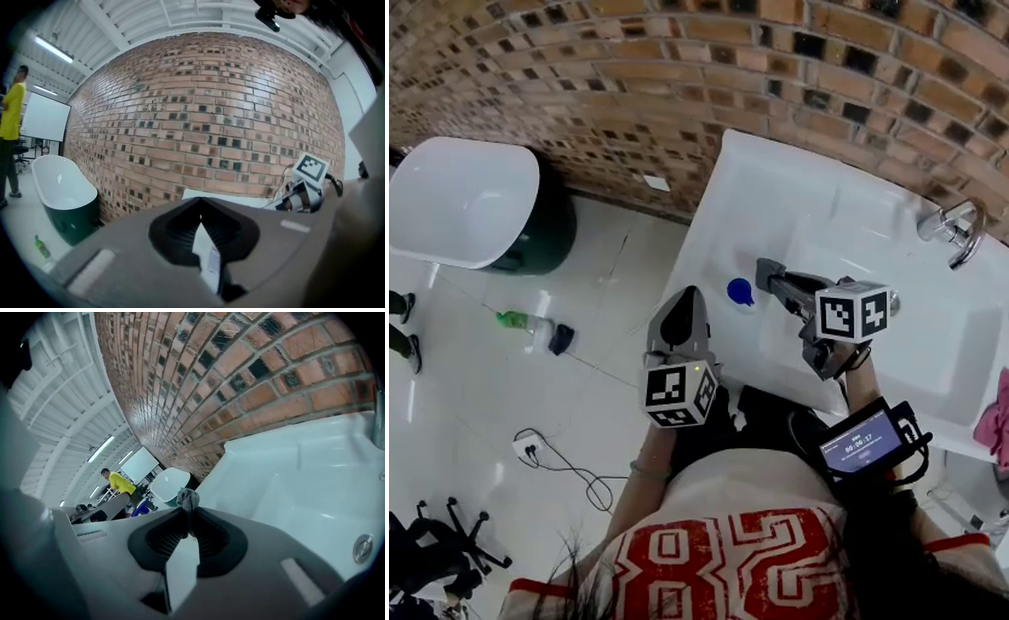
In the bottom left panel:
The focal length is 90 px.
(1) Could you estimate how far the cloth at <187, 497> is from the camera?
A) 5.7cm
B) 10.7cm
Solution: B
(2) Tell me the distance between the camera and the spot at pixel <161, 541>.
A) 6.2cm
B) 4.1cm
C) 9.3cm
D) 14.1cm
Solution: A
(3) What depth would a depth sensor at the camera report for the spot at pixel <167, 453>?
A) 284.6cm
B) 202.0cm
C) 143.4cm
D) 101.8cm
Solution: C
(4) Give the depth of the spot at pixel <251, 411> relative to the camera.
A) 35.8cm
B) 13.9cm
C) 57.5cm
D) 22.3cm
Solution: D
(5) quick check: the spot at pixel <179, 477> or the spot at pixel <246, 431> closer to cam?
A) the spot at pixel <179, 477>
B) the spot at pixel <246, 431>
Solution: B
